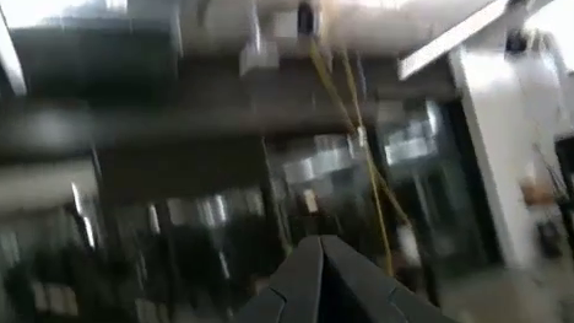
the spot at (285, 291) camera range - 0.07 m
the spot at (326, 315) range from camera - 0.09 m
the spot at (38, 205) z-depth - 2.93 m
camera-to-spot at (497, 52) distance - 4.14 m
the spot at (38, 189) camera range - 2.94 m
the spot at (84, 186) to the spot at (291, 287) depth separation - 2.97 m
